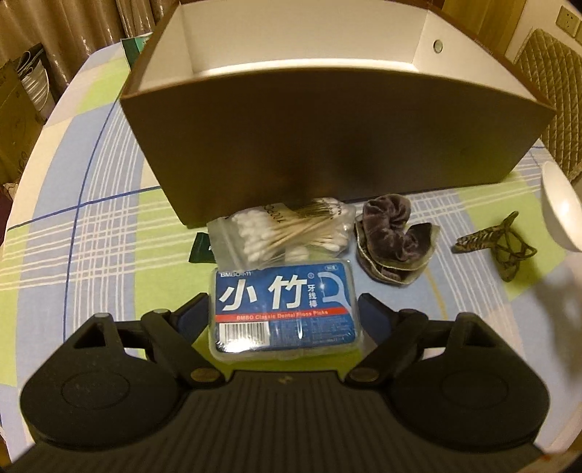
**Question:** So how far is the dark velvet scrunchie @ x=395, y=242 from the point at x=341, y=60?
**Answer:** approximately 0.298 meters

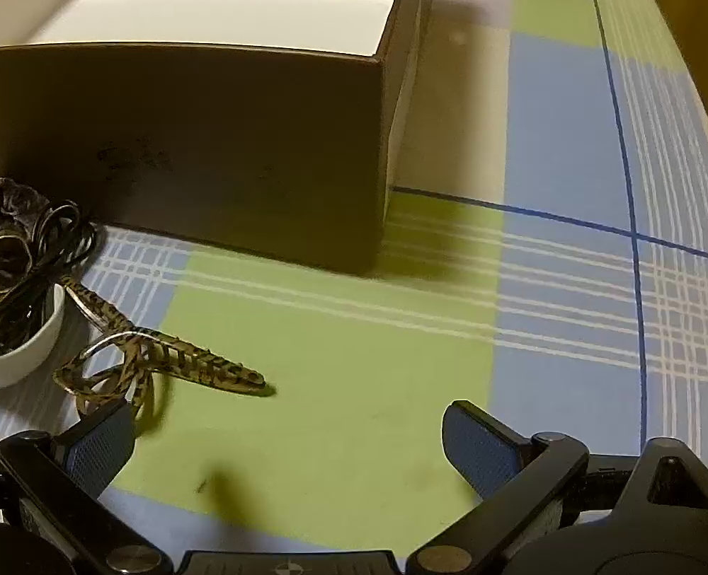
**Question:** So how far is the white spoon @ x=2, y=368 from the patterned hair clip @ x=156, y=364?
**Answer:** approximately 0.068 meters

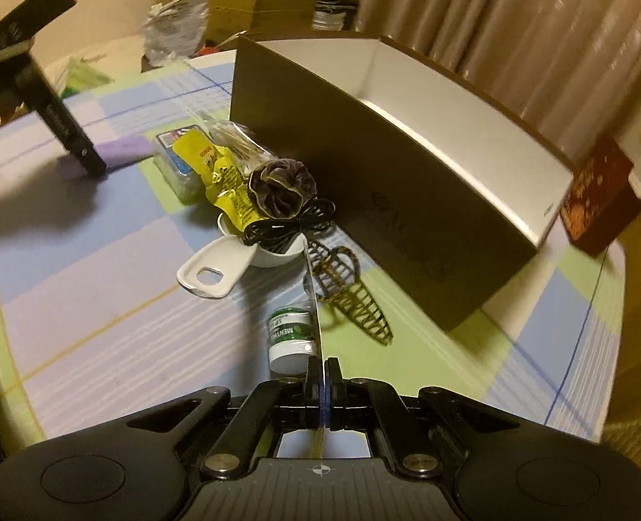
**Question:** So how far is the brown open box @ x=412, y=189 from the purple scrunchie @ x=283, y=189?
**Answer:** approximately 0.107 meters

